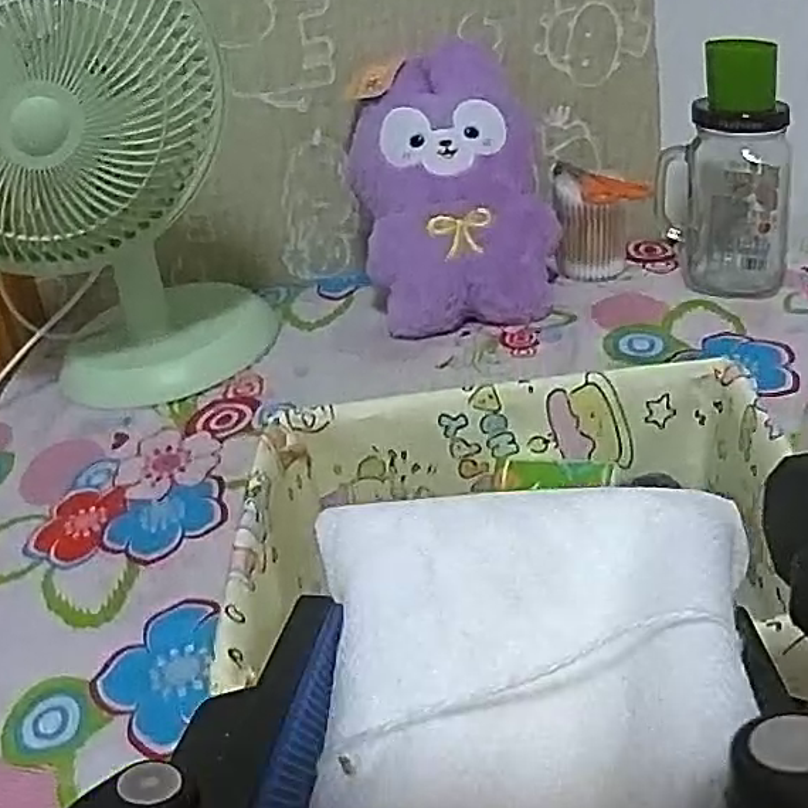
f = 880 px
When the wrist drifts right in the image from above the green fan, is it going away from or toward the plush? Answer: Toward.
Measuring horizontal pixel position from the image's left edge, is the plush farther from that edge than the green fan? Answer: Yes.
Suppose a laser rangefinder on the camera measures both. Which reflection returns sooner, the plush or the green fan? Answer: The green fan.
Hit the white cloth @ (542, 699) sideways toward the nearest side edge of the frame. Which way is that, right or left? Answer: Right.
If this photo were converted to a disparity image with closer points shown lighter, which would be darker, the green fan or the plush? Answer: The plush.
